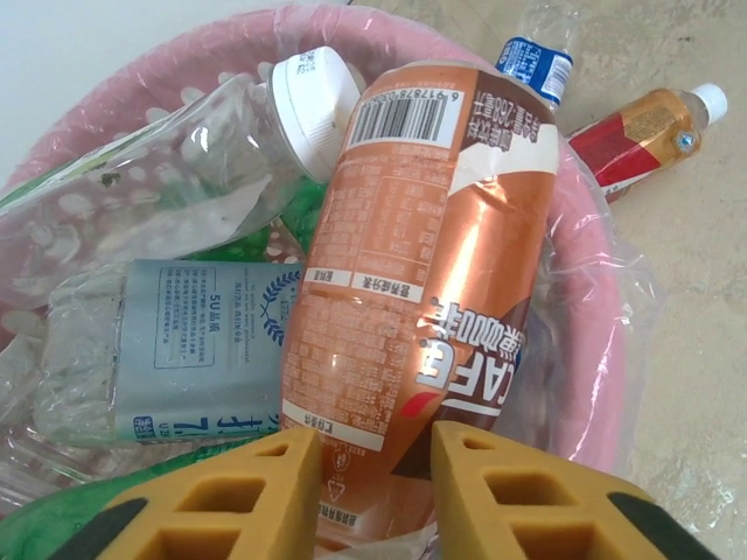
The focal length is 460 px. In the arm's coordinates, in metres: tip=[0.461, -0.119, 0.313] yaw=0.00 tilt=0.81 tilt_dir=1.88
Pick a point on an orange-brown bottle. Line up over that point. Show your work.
Orange-brown bottle: at (403, 341)
Going straight down, the gripper lands at: (372, 442)
Offset right in the image: about 0.009 m
Offset up in the image: about 0.019 m
Image right, in the arm's axes = (cos(yaw), sin(yaw)) = (cos(0.00), sin(0.00)) = (1.000, 0.000)
Image up, in the arm's axes = (-sin(yaw), cos(yaw)) = (0.000, 1.000)
Move = offset right * image right + offset up * image up = 0.009 * (1.000, 0.000) + 0.019 * (0.000, 1.000) = (0.009, 0.019) m
Target = tip + move = (0.461, -0.119) + (0.009, 0.019) = (0.470, -0.100) m
Length of the move = sqrt(0.009^2 + 0.019^2) = 0.021 m
Lined up to begin with (within 0.02 m)? 0.021 >= 0.02, so no
